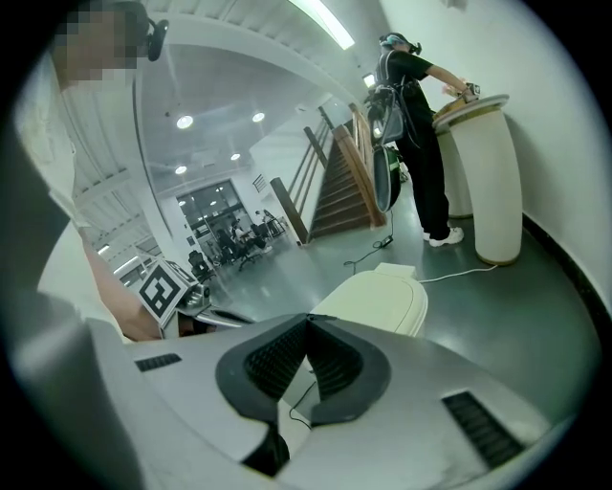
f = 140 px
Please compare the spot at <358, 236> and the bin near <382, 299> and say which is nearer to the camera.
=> the bin near <382, 299>
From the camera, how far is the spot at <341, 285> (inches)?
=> roughly 15.1 inches
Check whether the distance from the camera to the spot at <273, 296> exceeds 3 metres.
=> no
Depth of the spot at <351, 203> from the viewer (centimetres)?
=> roughly 236.0 centimetres
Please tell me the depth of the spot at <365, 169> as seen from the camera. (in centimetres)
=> roughly 150.4 centimetres
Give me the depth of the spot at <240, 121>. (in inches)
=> roughly 165.9 inches
